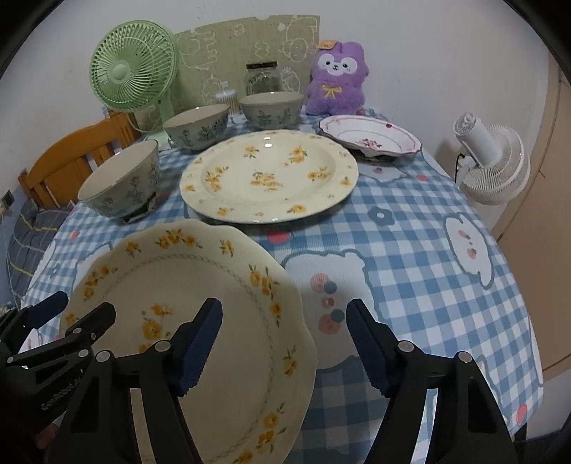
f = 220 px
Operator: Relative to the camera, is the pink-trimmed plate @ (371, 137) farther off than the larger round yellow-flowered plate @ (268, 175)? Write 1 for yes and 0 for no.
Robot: 1
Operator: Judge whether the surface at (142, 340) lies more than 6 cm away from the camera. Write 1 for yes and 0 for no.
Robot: 1
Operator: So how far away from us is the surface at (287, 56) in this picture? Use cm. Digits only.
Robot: 40.7
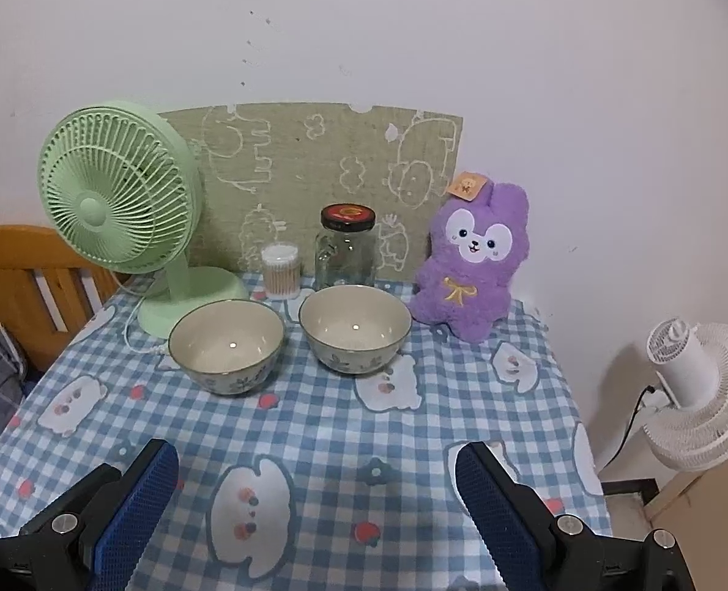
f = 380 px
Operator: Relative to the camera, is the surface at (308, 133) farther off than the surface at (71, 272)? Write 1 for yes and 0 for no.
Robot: 0
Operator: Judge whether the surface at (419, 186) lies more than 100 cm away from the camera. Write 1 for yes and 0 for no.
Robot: 0
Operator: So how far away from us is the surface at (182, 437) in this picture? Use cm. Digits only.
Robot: 33.7
